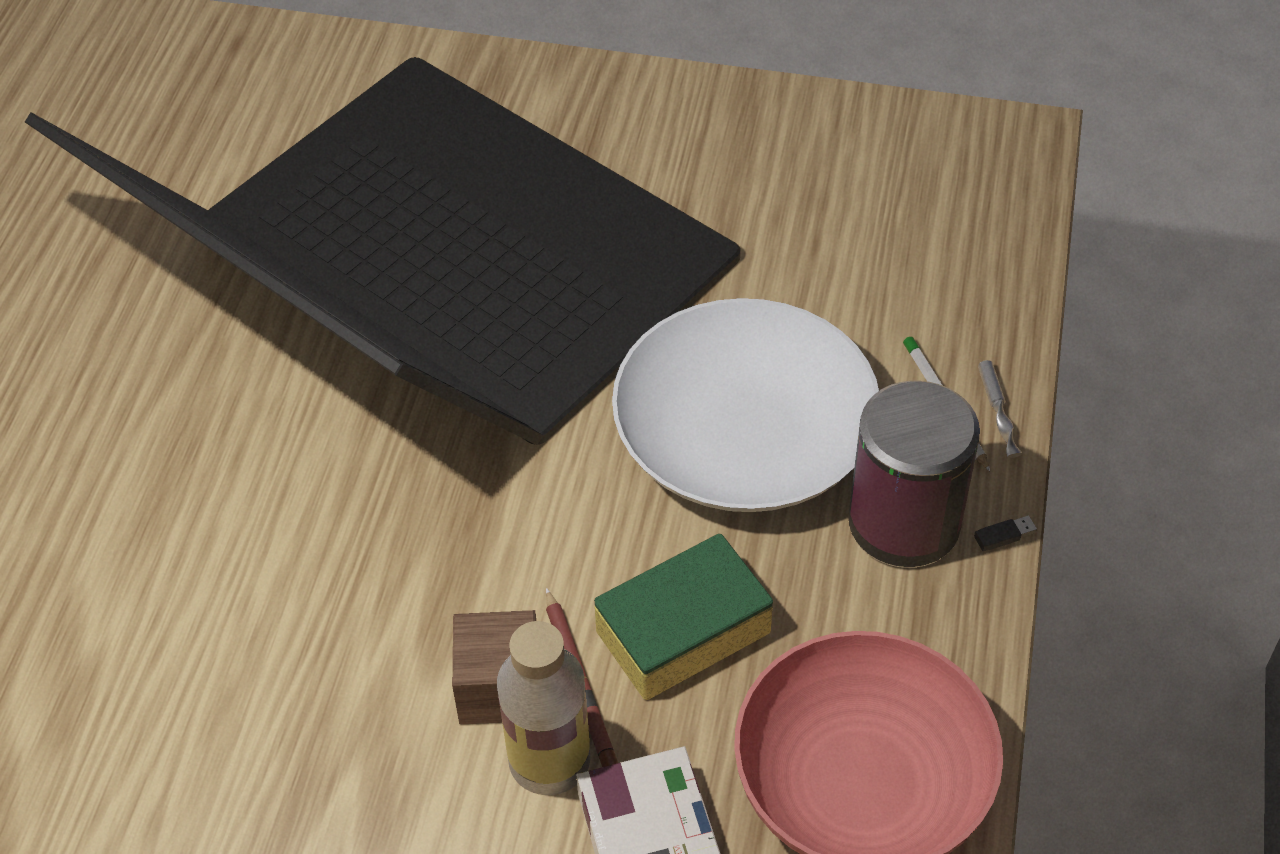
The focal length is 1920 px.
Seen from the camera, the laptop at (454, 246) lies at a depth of one hundred forty-two centimetres.
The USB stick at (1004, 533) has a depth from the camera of one hundred twenty-six centimetres.
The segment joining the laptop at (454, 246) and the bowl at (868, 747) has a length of forty-nine centimetres.
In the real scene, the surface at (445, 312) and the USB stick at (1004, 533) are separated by forty-two centimetres, point to point.
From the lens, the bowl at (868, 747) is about one hundred seventeen centimetres away.
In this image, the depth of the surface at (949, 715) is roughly one hundred sixteen centimetres.
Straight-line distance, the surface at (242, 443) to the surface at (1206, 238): one hundred fifty-five centimetres.
